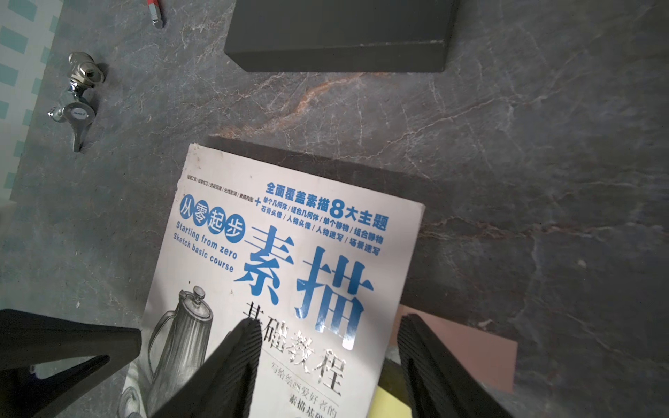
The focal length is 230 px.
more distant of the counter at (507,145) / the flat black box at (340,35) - The flat black box
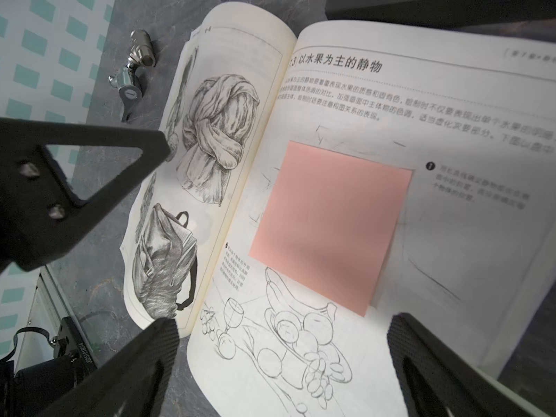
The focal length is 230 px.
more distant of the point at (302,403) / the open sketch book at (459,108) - The point at (302,403)
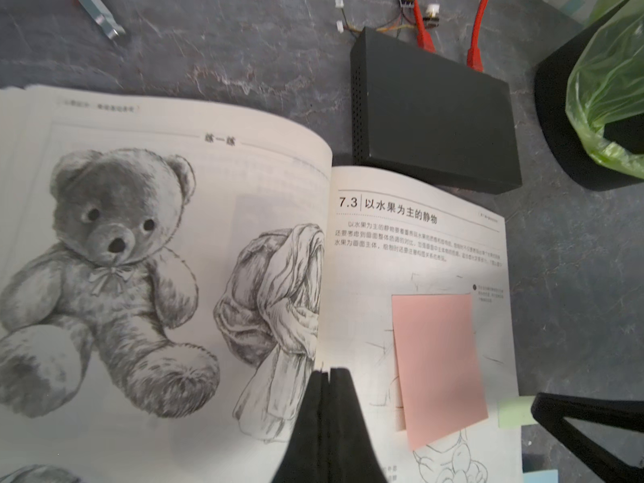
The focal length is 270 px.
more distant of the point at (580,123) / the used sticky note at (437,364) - The point at (580,123)
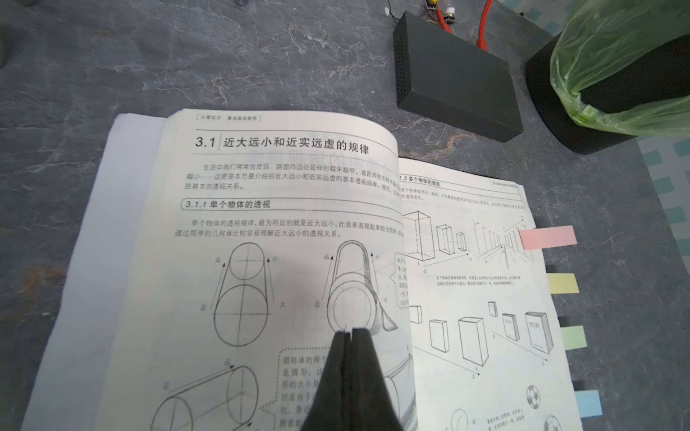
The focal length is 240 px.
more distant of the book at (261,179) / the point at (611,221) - The point at (611,221)
